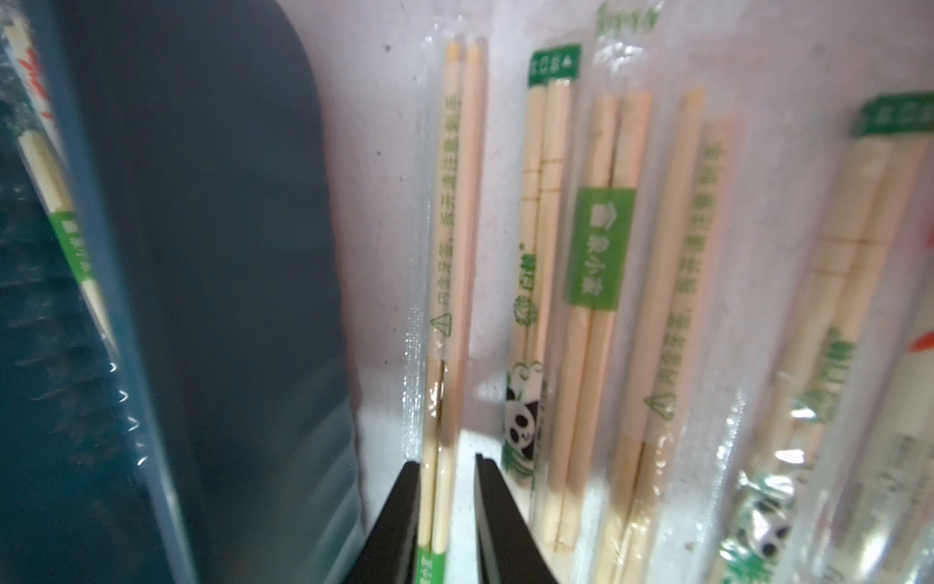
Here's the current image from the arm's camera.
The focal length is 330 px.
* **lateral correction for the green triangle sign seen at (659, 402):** Right: 53 mm
